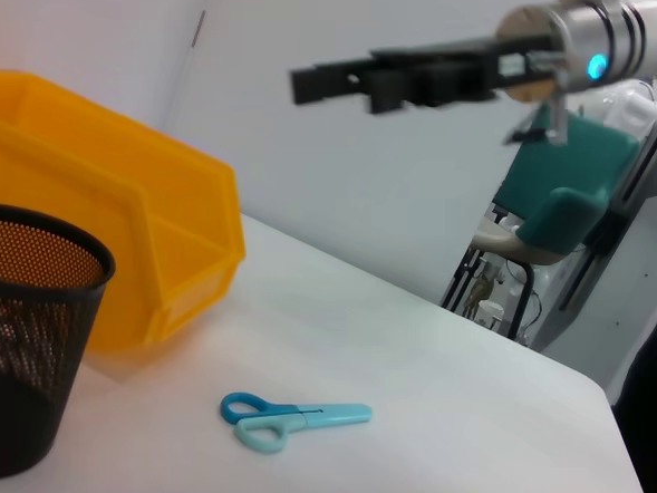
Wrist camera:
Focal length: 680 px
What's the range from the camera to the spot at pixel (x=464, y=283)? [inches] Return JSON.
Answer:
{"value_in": 99.3}
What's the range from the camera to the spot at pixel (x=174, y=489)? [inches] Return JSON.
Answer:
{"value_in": 14.0}
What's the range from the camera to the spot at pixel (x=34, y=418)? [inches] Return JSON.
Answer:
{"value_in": 12.4}
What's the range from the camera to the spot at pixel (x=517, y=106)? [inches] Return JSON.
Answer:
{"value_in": 29.7}
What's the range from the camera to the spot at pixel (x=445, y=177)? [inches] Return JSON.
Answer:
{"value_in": 31.0}
